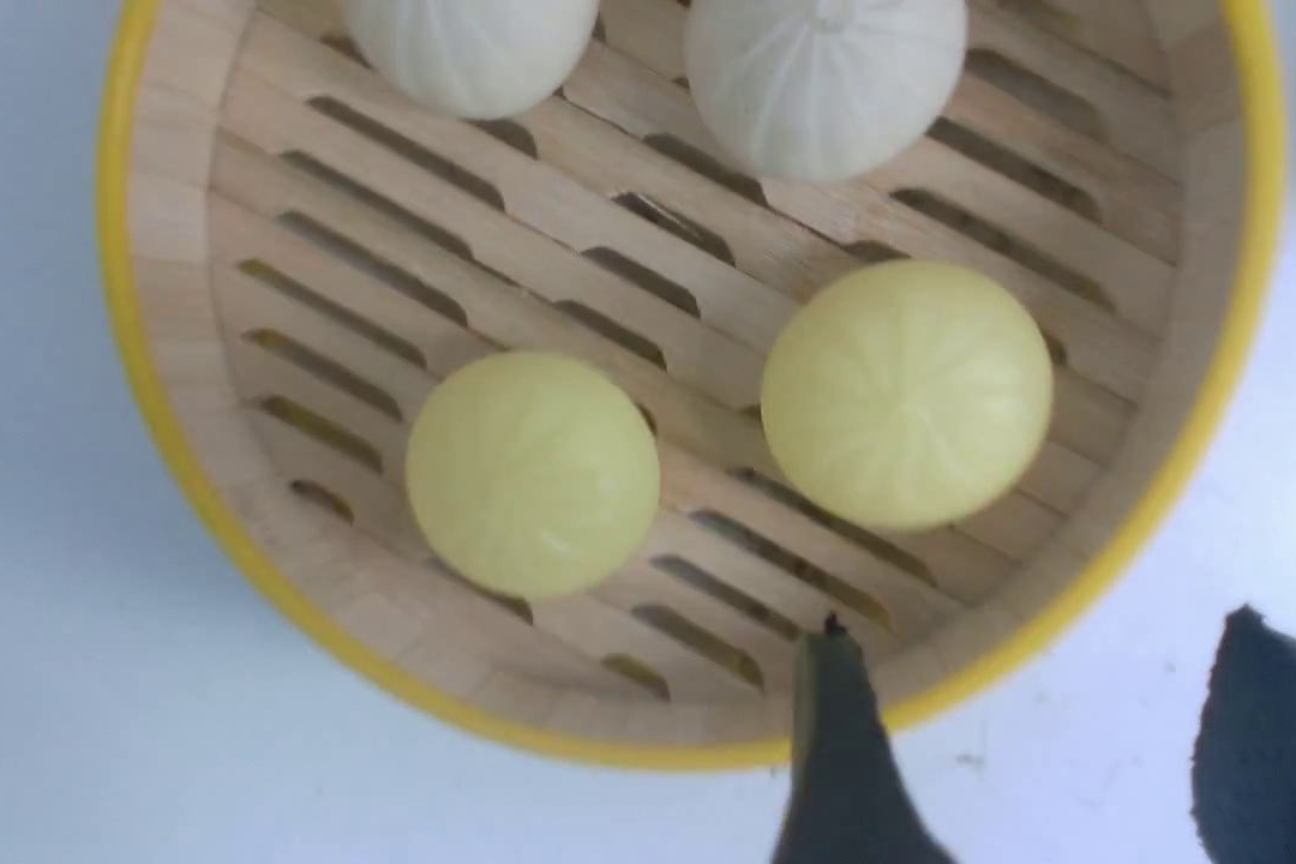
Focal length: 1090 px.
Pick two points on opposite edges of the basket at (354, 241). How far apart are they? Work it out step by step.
Physical span ≈ 22.9 cm
Edges: (132, 384), (1235, 384)
Span in the image = 1235 - 132 = 1103 px
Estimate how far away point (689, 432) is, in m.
0.262
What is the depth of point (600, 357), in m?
0.265
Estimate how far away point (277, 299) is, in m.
0.269
